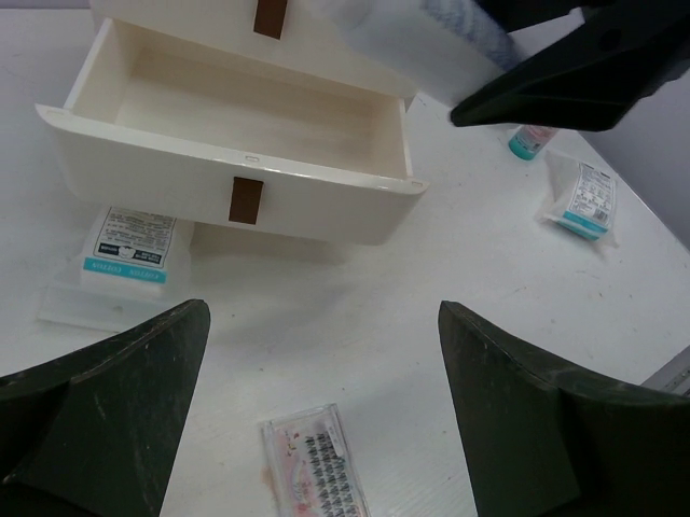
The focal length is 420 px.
Measure the sideways offset of the small brown drawer handle at x=245, y=201 from the jaws. left: 61 millimetres
Along the gripper's forward direction, how far do the fingertips have left to the small brown drawer handle at x=245, y=201? 141 millimetres
